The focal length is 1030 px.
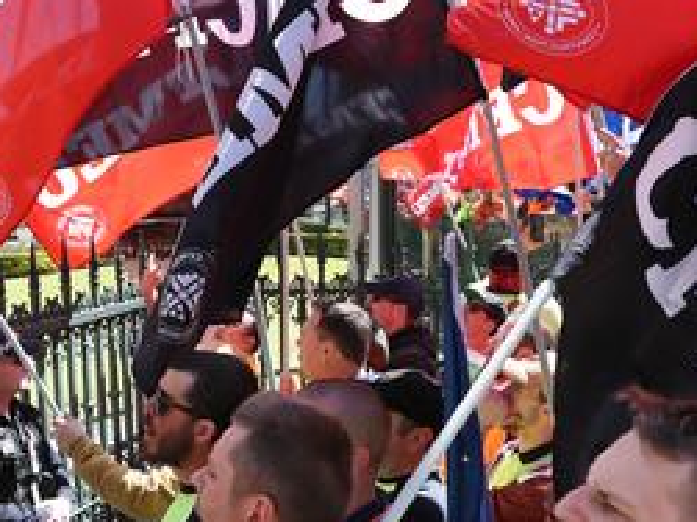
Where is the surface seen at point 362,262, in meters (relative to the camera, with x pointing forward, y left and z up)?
(9.14, -0.11, -0.02)

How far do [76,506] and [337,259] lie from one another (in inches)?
757

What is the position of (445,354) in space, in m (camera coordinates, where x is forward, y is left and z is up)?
(3.26, -0.30, -0.30)

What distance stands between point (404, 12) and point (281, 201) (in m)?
0.64

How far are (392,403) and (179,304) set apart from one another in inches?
43.6

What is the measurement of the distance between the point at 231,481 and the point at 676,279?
3.82 ft

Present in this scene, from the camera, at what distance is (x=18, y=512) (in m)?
3.93

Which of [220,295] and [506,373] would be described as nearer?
[220,295]

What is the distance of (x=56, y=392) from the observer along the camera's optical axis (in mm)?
5572

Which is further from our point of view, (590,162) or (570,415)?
(590,162)

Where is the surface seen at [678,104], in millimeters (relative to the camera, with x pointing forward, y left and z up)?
(2512, -782, 370)

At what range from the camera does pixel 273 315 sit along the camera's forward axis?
36.0 ft

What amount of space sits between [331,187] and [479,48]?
0.55 m

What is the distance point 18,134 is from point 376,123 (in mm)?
1260

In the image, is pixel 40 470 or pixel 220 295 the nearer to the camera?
pixel 220 295

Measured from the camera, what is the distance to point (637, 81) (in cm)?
265

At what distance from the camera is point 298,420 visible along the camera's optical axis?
2233mm

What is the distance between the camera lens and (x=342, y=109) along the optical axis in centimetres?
293

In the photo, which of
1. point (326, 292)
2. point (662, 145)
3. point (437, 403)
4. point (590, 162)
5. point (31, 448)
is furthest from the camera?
point (326, 292)

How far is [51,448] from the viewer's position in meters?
4.45

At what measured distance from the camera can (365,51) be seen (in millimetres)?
2941

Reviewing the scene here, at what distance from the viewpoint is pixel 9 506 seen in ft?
12.9

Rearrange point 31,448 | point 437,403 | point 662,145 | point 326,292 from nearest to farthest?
point 662,145 < point 437,403 < point 31,448 < point 326,292
